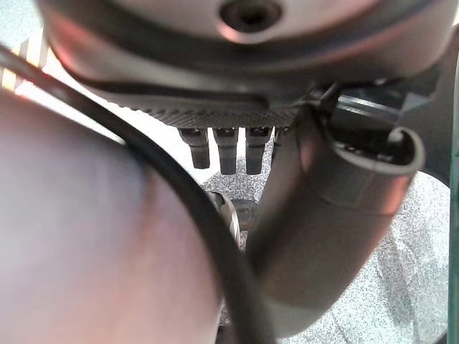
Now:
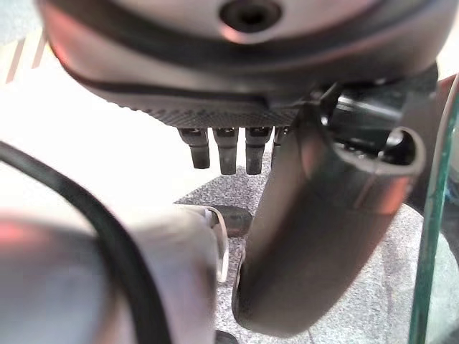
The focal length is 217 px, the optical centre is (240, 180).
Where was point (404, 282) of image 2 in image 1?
[425, 254]
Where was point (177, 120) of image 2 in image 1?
on the gripper
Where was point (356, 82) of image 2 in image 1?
on the gripper
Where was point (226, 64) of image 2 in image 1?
on the gripper
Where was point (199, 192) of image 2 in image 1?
hidden
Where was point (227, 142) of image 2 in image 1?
on the gripper
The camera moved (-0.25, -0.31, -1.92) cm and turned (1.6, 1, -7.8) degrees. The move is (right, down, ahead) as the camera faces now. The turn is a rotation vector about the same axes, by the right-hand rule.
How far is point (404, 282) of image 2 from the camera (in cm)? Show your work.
In image 1: (425, 254)
Lens distortion: small
Without the rotation = (425, 254) rotated by (-1.6, -1, 7.8) degrees = (409, 284)
Disparity in x = 409 − 404 = 5 px, too small to triangulate
Estimated depth ≈ 58.4 cm
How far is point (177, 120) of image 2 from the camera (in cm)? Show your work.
In image 1: it moves with the camera, so can't triangulate
Estimated depth ≈ 8.4 cm
